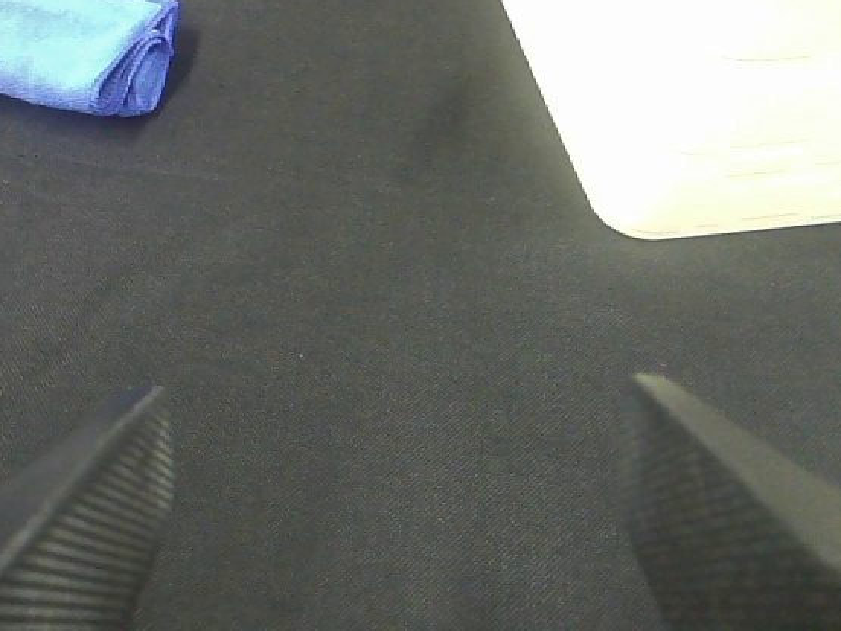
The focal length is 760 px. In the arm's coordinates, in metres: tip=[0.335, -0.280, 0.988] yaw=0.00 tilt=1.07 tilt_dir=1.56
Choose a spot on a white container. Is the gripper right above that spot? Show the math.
White container: pixel (693, 66)
Where the gripper would land: below the picture
Offset right in the picture ≈ 0.143 m
Offset up in the picture ≈ 0.227 m
Picture right, in the arm's axes = (cos(yaw), sin(yaw)) = (cos(0.00), sin(0.00)) = (1.000, 0.000)
Picture up, in the arm's axes = (-sin(yaw), cos(yaw)) = (0.000, 1.000)
Move = offset right × picture right + offset up × picture up = 0.143 × (1.000, 0.000) + 0.227 × (0.000, 1.000) = (0.143, 0.227) m
New position = tip + move = (0.335, -0.280) + (0.143, 0.227) = (0.478, -0.053) m
Distance to move = √(0.143² + 0.227²) = 0.268 m
Lined up (within 0.02 m)? 0.268 ≥ 0.02, so no
